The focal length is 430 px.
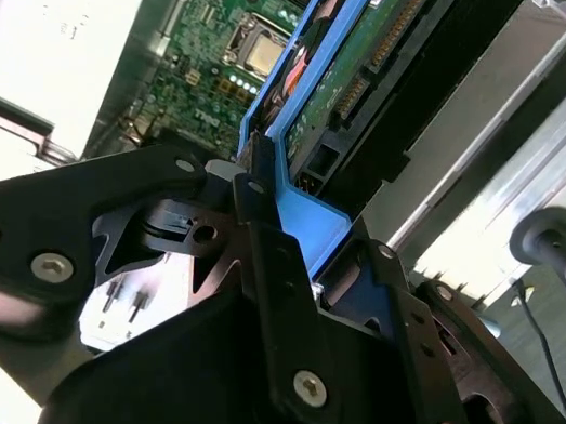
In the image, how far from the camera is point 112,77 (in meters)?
0.274

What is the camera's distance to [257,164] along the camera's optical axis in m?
0.138

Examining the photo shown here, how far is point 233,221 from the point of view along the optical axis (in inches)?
4.05

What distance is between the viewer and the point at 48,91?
27.5 centimetres

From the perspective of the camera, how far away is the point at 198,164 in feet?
0.365

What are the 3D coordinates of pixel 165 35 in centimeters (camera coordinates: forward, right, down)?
(39.3, -11.0, -16.5)

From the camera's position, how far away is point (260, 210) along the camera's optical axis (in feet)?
0.349

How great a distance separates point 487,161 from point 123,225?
0.272 meters

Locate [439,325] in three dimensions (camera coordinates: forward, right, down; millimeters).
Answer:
(113, 41, 30)

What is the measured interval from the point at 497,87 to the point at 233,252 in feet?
0.965

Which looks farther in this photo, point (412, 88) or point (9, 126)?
point (9, 126)

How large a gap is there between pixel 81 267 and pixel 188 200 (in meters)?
0.038

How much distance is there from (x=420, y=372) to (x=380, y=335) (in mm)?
15

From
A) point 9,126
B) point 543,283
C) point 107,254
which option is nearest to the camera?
point 107,254

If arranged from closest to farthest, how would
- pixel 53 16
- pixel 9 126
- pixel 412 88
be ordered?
pixel 412 88
pixel 53 16
pixel 9 126

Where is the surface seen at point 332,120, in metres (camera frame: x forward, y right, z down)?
(0.130, 0.015, -0.028)

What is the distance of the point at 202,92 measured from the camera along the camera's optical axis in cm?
41.9

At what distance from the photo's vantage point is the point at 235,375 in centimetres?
6.8

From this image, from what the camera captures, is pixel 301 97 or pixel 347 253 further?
pixel 301 97

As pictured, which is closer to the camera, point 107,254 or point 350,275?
point 107,254

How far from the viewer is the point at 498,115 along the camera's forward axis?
28.7cm

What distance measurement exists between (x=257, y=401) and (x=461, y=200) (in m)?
0.282

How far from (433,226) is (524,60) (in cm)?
13.0
